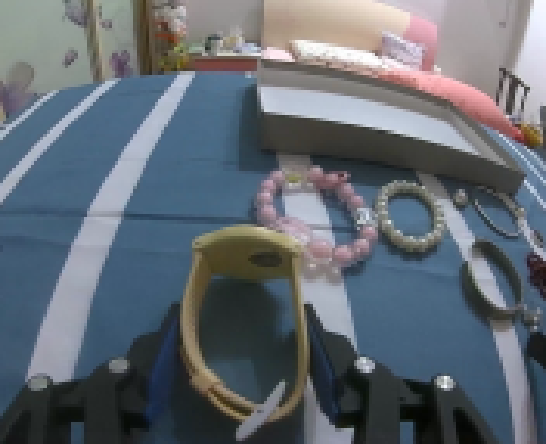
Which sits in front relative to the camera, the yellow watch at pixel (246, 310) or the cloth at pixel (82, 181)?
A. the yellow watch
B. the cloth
A
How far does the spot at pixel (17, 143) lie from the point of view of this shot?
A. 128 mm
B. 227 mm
B
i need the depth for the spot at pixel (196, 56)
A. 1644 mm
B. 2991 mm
A
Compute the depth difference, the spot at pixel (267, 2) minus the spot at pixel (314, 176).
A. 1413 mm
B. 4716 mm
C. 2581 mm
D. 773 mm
A
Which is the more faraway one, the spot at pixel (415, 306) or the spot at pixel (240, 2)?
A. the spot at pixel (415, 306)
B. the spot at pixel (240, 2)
B
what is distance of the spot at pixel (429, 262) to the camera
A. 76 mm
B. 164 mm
B
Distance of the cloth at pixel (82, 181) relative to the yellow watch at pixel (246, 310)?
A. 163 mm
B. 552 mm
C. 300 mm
A
